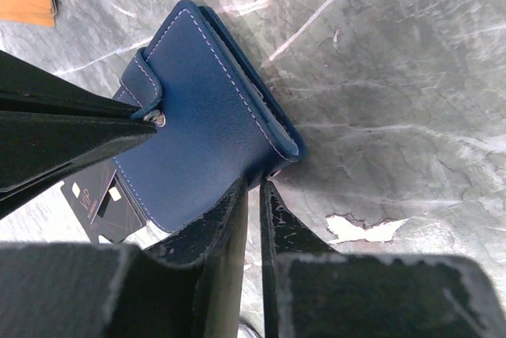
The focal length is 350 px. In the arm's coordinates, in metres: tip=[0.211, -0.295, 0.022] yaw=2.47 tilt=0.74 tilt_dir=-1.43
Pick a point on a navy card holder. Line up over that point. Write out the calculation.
Navy card holder: at (226, 139)
Where the gripper would land: (269, 176)
Gap right in the image ≈ -0.013 m
Gap up in the image ≈ 0.020 m
Image right, in the arm's axes = (cos(yaw), sin(yaw)) = (cos(2.47), sin(2.47)) = (-0.783, 0.622)
Image up, in the arm's axes = (-sin(yaw), cos(yaw)) = (-0.622, -0.783)
Move = gap right · image right + gap up · image up = -0.013 · (-0.783, 0.622) + 0.020 · (-0.622, -0.783) = (-0.002, -0.024) m
Target = tip + move = (0.211, -0.295) + (-0.002, -0.024) = (0.209, -0.319) m
Distance to move = √((-0.002)² + (-0.024)²) = 0.024 m
Already lined up (within 0.02 m)? 0.024 ≥ 0.02, so no
